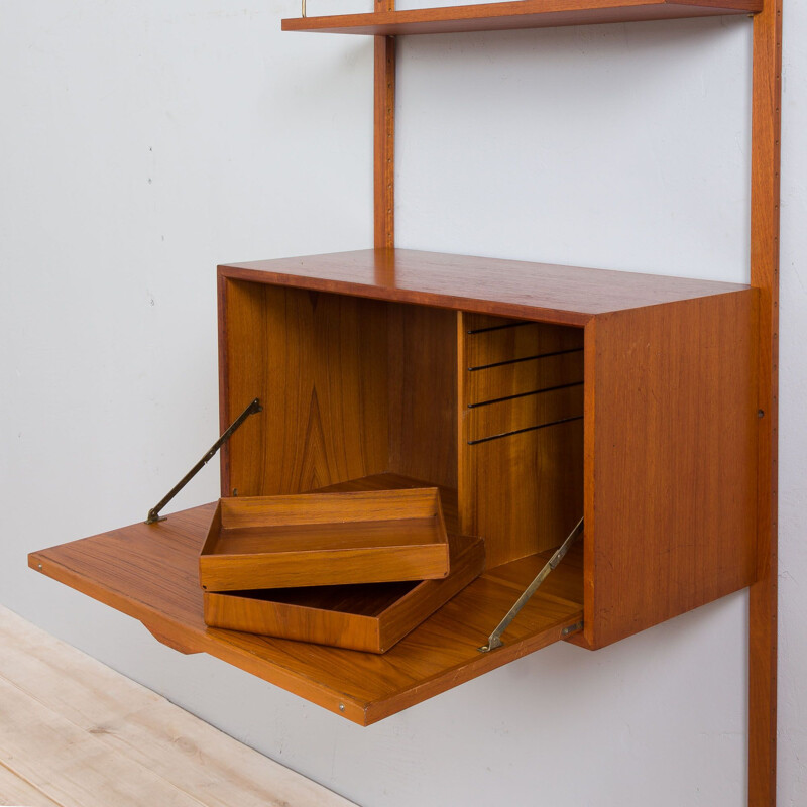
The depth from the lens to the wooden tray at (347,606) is 2.38 m.
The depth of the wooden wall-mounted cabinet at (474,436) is 2.44 m.
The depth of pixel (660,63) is 2.59 m.
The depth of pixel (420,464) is 2.98 m.
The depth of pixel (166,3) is 3.52 m.
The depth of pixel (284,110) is 3.27 m.
